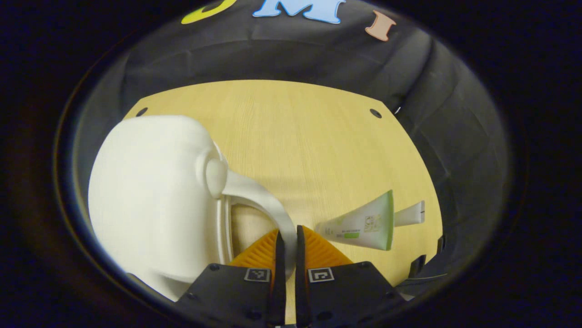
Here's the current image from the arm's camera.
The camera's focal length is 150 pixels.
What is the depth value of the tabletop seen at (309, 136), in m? 0.359 metres
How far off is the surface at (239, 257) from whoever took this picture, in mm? 81 millimetres
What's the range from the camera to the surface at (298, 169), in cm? 30.2 centimetres
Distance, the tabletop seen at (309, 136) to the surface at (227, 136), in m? 0.206 metres
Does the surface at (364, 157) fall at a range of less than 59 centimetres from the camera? yes
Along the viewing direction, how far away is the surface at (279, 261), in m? 0.079 metres
